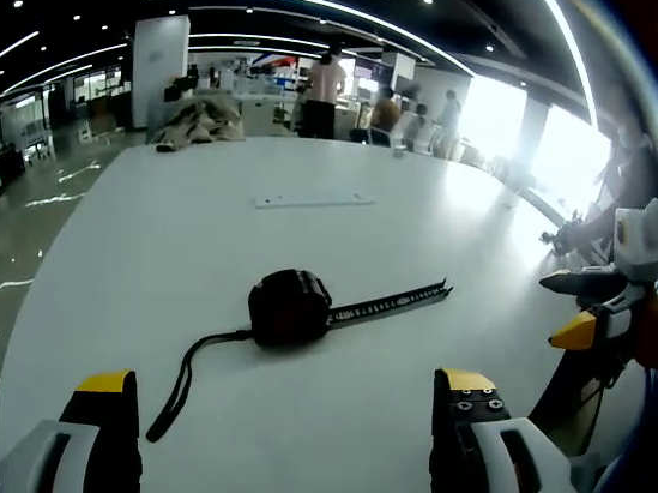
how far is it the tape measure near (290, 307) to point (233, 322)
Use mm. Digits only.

98

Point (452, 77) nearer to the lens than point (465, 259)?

No.

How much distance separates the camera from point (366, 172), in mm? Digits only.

826

